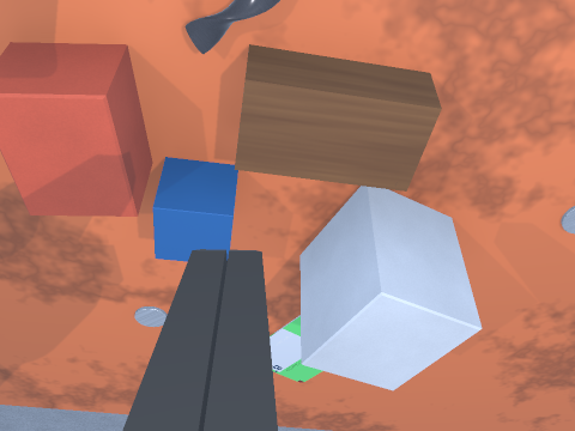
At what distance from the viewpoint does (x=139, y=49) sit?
0.690 feet

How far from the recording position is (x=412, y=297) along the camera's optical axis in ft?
0.71

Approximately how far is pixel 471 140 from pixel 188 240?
12.9 cm

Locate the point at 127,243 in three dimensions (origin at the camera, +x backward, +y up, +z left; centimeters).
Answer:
(-28.8, -1.4, 8.2)

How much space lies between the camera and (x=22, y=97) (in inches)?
7.26

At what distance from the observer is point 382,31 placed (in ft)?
0.67

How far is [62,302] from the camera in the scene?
1.067 feet

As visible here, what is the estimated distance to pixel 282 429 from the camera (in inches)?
81.70

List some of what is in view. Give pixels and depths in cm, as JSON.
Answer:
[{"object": "box", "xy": [383, 291], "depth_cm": 21.0}, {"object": "block", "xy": [334, 119], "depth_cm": 20.2}, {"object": "cube", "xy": [193, 207], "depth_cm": 22.7}]

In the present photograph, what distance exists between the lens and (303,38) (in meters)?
0.21

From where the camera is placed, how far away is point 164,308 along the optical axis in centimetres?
32.9

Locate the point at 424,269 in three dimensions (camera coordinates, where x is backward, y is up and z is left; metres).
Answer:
(-0.232, -0.023, -0.058)

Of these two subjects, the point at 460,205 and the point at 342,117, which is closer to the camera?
the point at 342,117

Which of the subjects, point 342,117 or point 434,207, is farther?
point 434,207

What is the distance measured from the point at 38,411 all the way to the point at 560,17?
215.8 centimetres

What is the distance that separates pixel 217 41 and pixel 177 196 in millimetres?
65

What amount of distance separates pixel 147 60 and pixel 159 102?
0.062 feet
